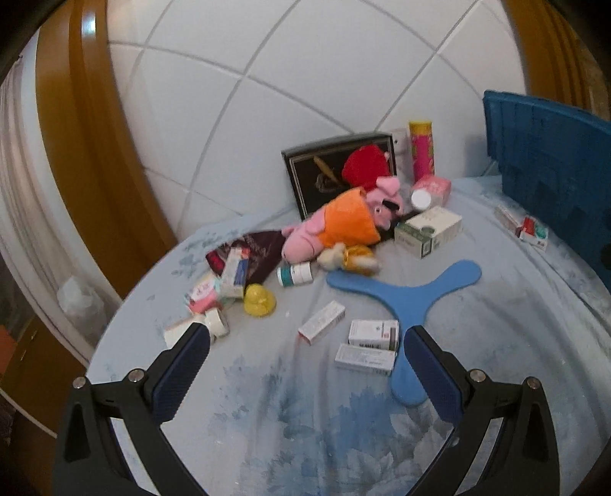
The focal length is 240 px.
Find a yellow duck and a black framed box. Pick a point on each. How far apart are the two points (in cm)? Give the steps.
Yellow duck: pixel (259, 301), depth ~ 35.4 cm
Black framed box: pixel (325, 176), depth ~ 53.5 cm
Difference in the image plane ~ 28.7 cm
Depth difference = 53.5 - 35.4 = 18.1 cm
Straight-line distance = sqrt(difference in the image plane**2 + depth difference**2) = sqrt(28.7**2 + 18.1**2) = 33.9 cm
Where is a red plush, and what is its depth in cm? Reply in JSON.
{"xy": [364, 163], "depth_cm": 46.9}
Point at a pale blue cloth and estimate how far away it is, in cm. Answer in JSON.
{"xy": [343, 438], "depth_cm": 19.1}
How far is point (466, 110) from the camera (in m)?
0.515
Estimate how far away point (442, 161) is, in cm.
63.4
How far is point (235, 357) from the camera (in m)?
0.313
